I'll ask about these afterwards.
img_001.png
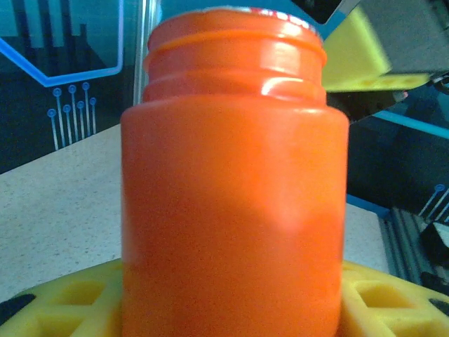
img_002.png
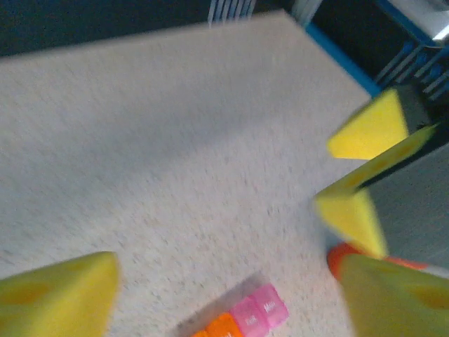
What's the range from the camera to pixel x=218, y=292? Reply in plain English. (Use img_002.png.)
Roughly 0.306 m.
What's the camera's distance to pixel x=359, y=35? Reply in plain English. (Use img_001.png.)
Its depth is about 0.126 m.
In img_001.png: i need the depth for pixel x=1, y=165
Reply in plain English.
0.485 m, roughly.
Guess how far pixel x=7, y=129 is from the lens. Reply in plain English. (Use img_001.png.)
Approximately 0.473 m.
